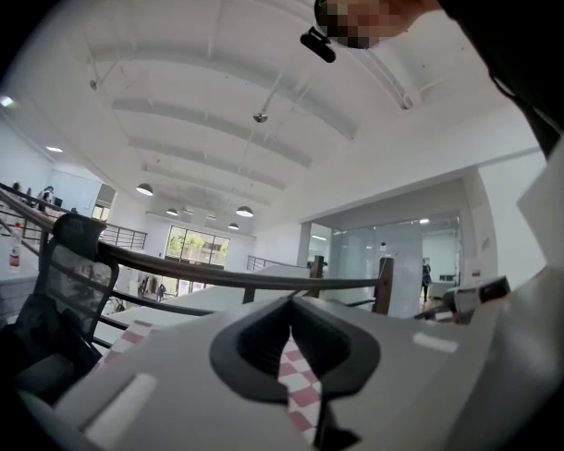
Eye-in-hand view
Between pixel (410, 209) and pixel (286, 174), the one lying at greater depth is pixel (286, 174).
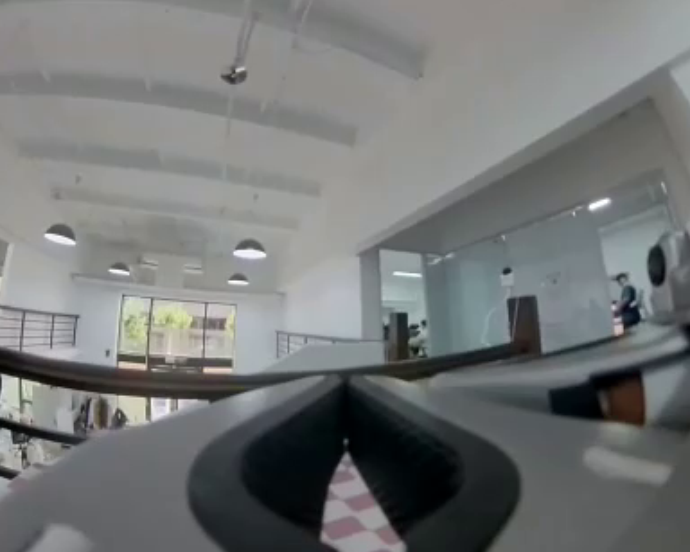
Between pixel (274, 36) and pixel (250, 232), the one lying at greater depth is pixel (250, 232).
